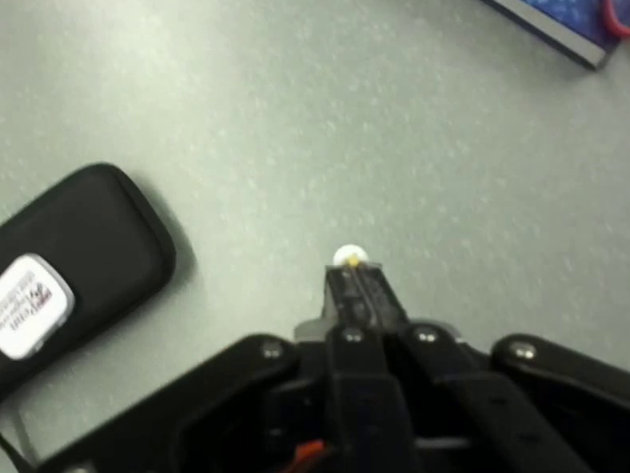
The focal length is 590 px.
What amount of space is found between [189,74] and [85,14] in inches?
4.02

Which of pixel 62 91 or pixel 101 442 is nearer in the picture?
pixel 101 442

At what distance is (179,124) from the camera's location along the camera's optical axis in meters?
0.438

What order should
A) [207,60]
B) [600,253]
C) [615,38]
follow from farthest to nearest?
[207,60] → [600,253] → [615,38]

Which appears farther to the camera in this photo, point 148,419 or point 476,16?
point 476,16

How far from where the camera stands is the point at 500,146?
0.418 meters

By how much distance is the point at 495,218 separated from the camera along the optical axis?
1.363ft

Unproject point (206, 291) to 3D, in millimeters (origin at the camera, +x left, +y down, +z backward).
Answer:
(81, 41, -429)

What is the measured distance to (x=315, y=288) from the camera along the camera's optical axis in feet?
1.385

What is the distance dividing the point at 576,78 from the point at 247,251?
9.93 inches

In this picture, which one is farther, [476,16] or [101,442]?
[476,16]

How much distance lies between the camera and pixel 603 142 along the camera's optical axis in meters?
0.413

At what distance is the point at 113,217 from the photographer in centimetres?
38.2

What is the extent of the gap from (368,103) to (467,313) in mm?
161

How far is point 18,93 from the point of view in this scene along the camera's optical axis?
451 millimetres

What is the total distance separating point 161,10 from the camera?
0.444 meters

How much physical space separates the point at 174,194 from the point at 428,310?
7.95 inches

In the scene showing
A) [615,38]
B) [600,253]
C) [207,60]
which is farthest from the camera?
[207,60]

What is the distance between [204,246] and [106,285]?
81 mm

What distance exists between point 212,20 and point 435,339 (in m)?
0.376

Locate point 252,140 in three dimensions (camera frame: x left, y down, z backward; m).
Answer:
(0.047, -0.071, -0.433)

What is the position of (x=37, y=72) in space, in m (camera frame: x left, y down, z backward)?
(0.224, -0.133, -0.450)

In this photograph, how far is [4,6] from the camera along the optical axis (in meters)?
0.456
